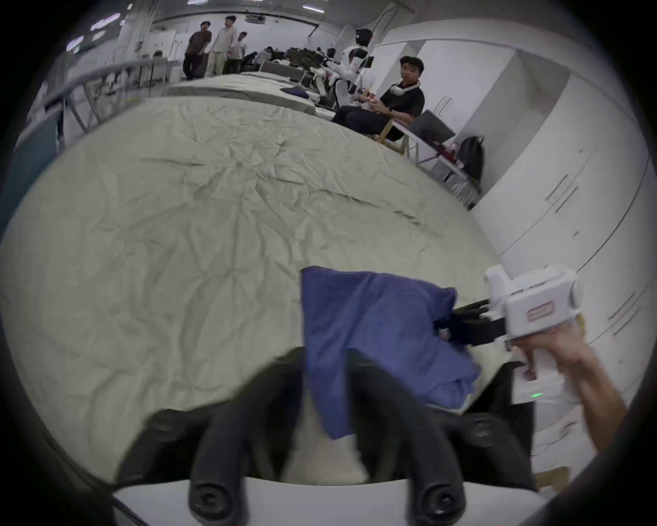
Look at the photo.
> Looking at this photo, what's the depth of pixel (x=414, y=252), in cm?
38.9
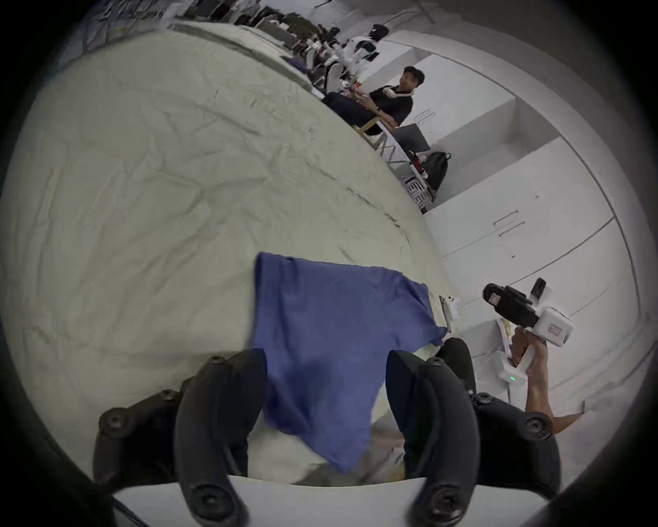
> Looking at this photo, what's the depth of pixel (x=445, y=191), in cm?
213.5
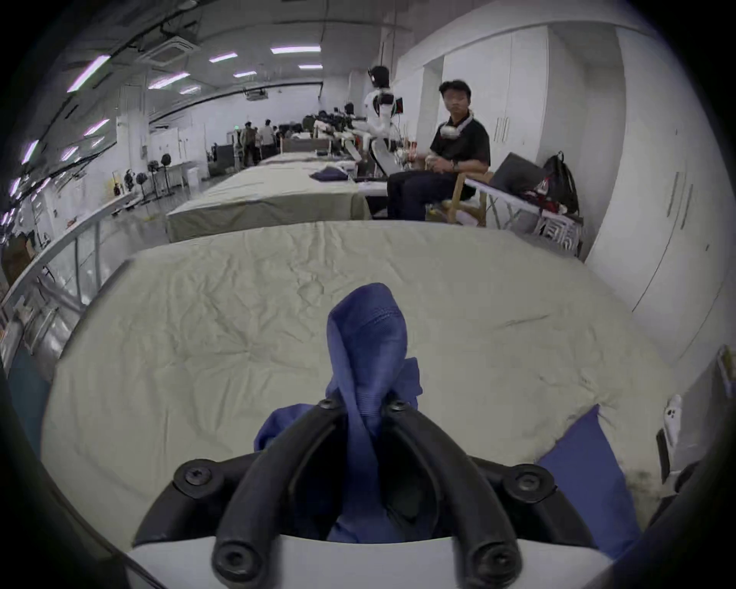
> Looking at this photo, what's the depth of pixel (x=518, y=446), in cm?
20.0
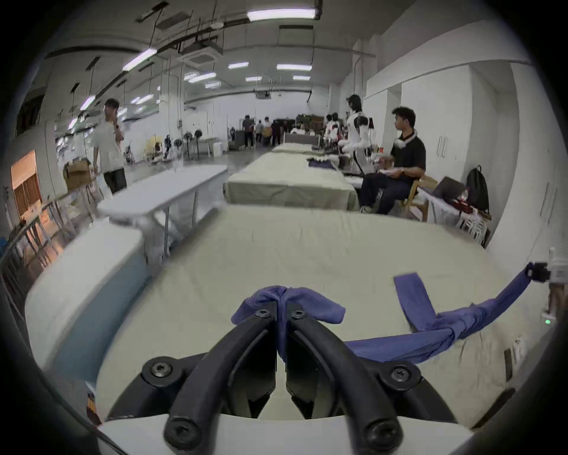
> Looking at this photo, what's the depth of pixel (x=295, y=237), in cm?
70.2
